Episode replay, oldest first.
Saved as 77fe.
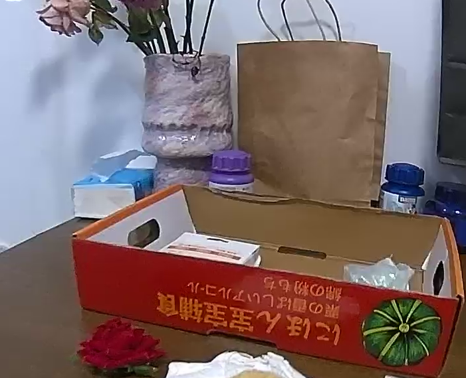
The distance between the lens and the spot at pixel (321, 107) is 64.1 cm.
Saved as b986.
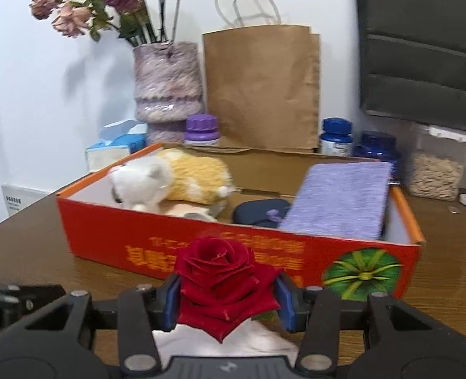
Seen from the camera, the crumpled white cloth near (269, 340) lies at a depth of 17.7 cm.
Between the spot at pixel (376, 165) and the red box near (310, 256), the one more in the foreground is the red box near (310, 256).
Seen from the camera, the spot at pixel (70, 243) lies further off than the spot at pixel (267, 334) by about 9.7 cm.
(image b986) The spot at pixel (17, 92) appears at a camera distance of 77.6 cm.
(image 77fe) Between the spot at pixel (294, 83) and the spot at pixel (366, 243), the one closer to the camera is the spot at pixel (366, 243).
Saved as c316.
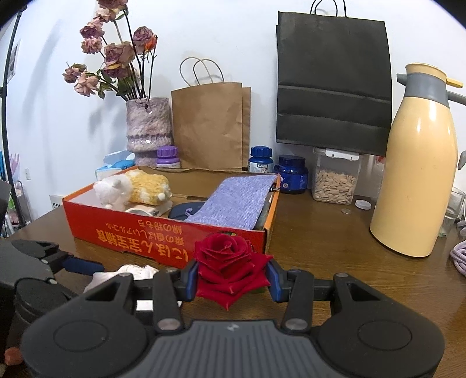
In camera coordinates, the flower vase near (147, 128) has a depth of 49.5 cm.
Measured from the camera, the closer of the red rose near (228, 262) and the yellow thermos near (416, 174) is the red rose.
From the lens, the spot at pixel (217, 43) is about 46.5 cm away.
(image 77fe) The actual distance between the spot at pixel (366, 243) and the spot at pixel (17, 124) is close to 73.7 cm.
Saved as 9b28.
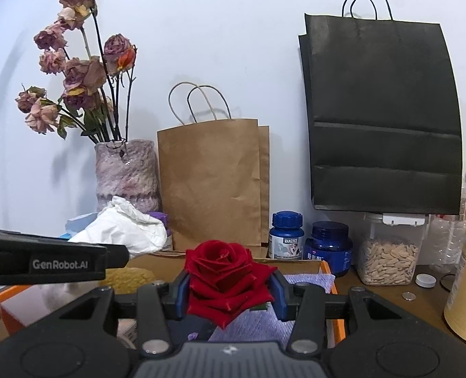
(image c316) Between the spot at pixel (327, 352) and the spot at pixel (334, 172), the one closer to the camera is the spot at pixel (327, 352).
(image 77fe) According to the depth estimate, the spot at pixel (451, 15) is 52.9 cm from the camera.
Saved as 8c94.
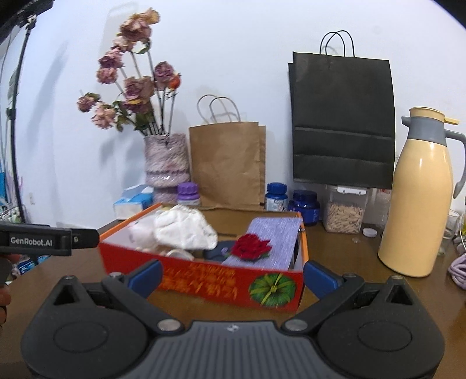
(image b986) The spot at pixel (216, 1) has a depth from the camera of 51.6 cm.
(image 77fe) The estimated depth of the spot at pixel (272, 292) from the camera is 35.7 cm.
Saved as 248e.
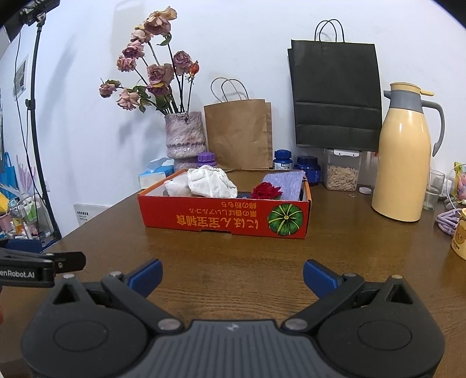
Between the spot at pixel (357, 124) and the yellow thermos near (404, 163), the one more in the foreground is the yellow thermos near (404, 163).
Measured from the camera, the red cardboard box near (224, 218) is 37.0 cm away.
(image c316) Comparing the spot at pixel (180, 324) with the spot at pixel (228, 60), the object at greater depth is the spot at pixel (228, 60).
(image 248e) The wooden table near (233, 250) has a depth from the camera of 33.6 cm.
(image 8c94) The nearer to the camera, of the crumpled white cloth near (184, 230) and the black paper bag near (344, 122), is the crumpled white cloth.
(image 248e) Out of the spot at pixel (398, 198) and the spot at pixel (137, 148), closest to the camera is the spot at pixel (398, 198).
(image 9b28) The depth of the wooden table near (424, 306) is 25.6 cm.
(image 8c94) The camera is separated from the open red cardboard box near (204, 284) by 27.1 cm.
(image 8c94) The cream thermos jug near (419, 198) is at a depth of 26.5 cm.
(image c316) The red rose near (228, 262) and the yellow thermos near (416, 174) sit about 29.8 cm from each other.
